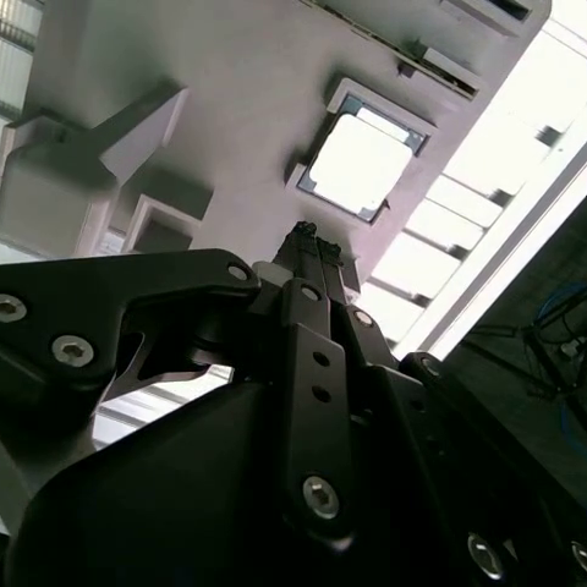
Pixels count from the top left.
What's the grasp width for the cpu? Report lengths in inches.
1.7 inches.
